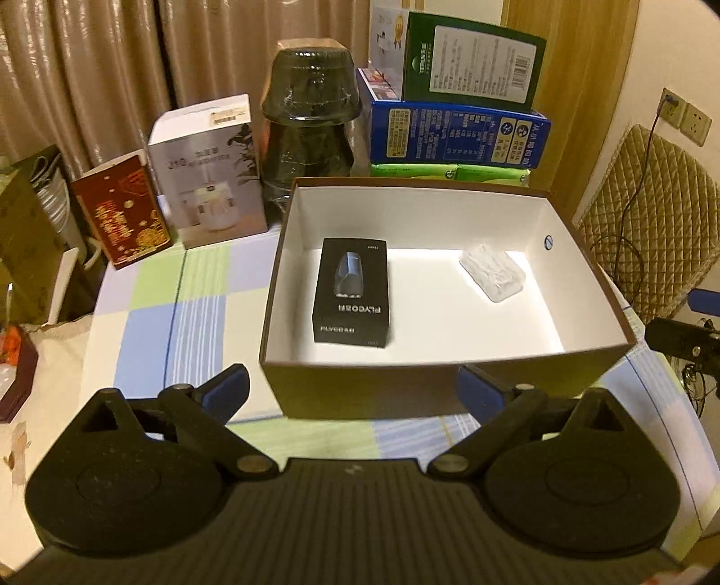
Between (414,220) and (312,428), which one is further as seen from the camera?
(414,220)

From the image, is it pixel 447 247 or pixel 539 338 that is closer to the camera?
pixel 539 338

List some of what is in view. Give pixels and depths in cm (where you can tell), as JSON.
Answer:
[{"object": "clear plastic packet", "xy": [492, 272]}, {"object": "checked bench", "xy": [179, 315], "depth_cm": 39.1}, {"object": "red carton", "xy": [121, 211], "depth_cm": 37.2}, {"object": "white humidifier carton", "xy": [211, 176], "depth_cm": 39.4}, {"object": "open cardboard box", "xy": [405, 386], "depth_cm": 25.0}, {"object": "black shaver box", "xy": [353, 293], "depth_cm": 36.1}]

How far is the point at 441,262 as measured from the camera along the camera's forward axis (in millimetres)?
457

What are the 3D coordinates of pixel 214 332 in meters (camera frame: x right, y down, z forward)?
(-0.166, 0.055, 0.377)

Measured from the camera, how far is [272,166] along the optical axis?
0.416 meters

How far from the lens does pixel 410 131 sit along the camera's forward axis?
0.416 m

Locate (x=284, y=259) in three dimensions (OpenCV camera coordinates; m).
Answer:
(-0.067, -0.027, 0.324)

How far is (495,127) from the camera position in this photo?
0.413 meters

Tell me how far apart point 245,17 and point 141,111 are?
1.845ft

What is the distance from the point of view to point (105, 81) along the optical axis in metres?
0.870

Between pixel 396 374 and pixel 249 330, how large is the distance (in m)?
0.214

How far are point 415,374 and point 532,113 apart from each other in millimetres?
439

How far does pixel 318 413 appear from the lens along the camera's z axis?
0.298 meters

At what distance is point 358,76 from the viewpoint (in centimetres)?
50.9

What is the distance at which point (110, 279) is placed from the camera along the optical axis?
42.2cm

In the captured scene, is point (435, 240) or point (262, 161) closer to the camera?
point (262, 161)

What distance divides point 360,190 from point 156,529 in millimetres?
396
